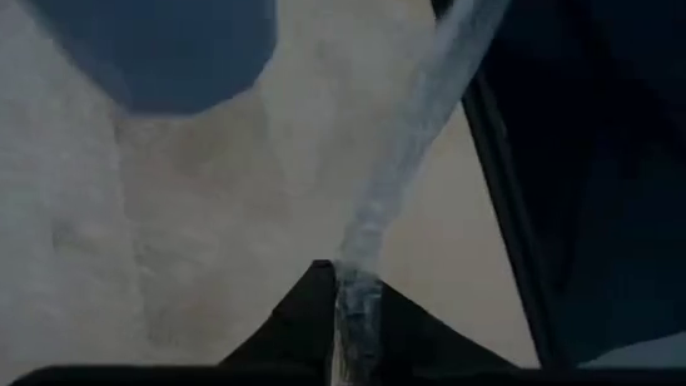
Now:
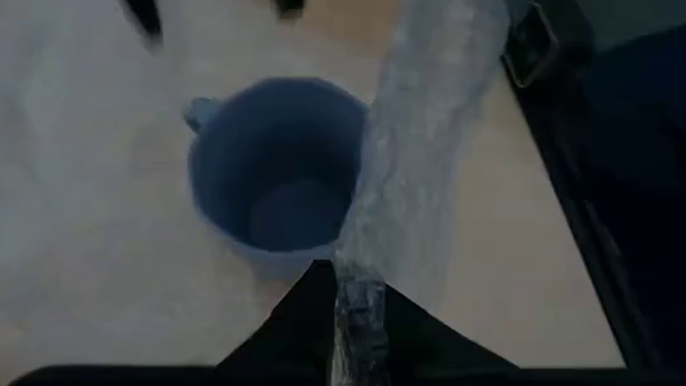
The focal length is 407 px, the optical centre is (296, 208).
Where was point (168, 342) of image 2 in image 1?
[21, 212]
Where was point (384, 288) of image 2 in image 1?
on the gripper
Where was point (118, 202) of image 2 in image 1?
out of view
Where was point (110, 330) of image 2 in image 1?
out of view
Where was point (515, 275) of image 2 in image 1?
[397, 113]
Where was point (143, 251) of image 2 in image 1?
out of view
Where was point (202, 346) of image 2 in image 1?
[62, 212]
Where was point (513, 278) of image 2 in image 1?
[395, 117]
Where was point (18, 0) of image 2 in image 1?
out of view
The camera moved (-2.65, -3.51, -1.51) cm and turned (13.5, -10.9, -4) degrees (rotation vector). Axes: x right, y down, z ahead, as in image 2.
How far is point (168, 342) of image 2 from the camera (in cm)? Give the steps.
Match in image 1: (21, 212)
Lens distortion: small
Without the rotation = (21, 212) rotated by (-13.5, 10.9, 4) degrees = (114, 289)
Shift in x = 114 − 168 = -54 px
Pixels from centre = 114 − 296 = -182 px
Depth = (focal length × move right − pixels from centre × move ahead) / shift = (407 × (-2.65) − (-182) × (-1.51)) / (-54) = (-1078.55 − 274.82) / (-54) = -1353.37 / (-54) = 25.1 cm
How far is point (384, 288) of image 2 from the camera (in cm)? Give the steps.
Match in image 1: it moves with the camera, so can't triangulate
Estimated depth ≈ 8.5 cm
